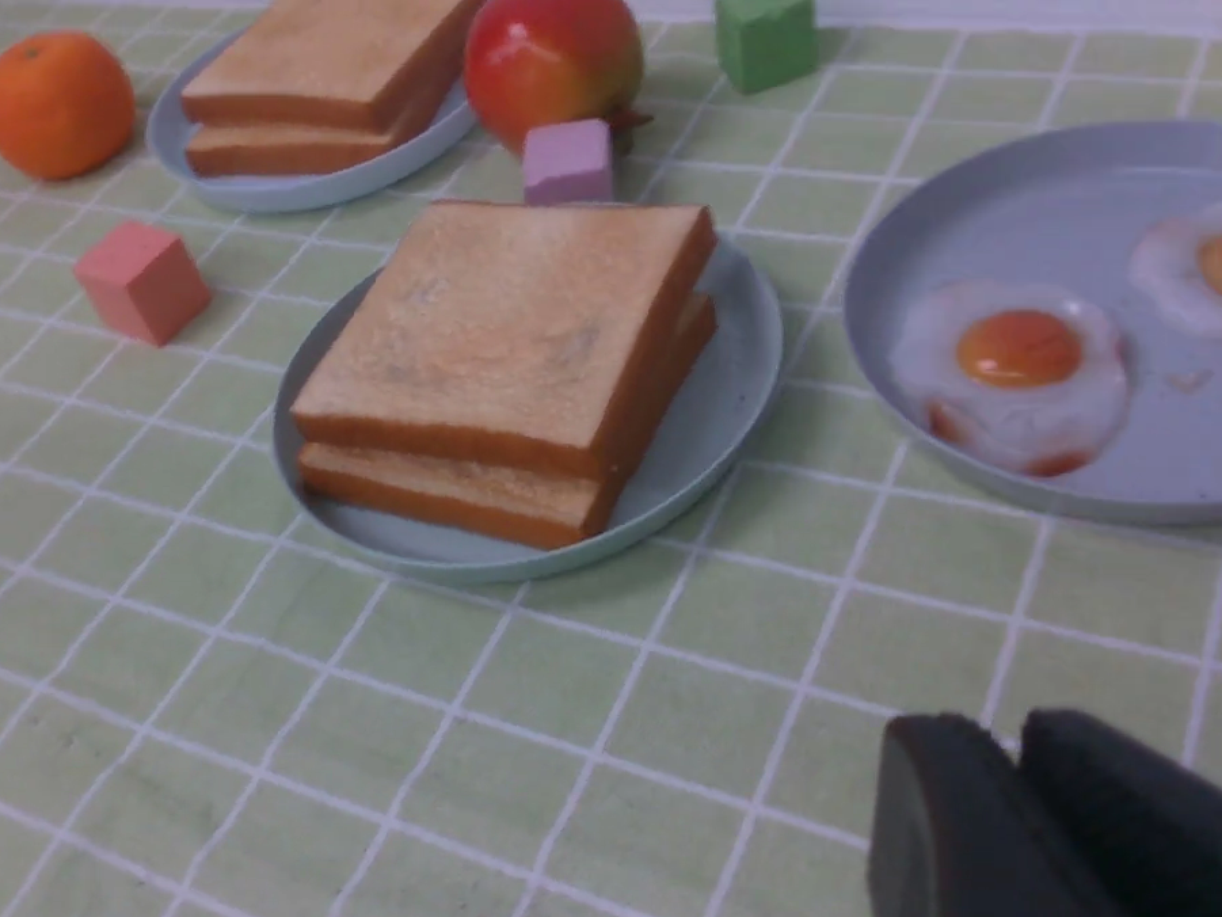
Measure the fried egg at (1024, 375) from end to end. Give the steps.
Real size ≈ 7.6 cm
Edges: (902, 330), (1125, 413)
Size in the image = sqrt((1125 - 902)^2 + (413 - 330)^2) = 238 px
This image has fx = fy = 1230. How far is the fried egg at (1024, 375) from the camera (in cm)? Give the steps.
Depth = focal length * real size / size in the image = 1230 * 7.6 / 238 = 39.3 cm
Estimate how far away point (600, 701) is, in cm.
36.4
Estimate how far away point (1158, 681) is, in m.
0.33
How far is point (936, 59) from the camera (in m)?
0.54
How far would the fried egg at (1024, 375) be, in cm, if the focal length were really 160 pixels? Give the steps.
Depth = focal length * real size / size in the image = 160 * 7.6 / 238 = 5.1 cm
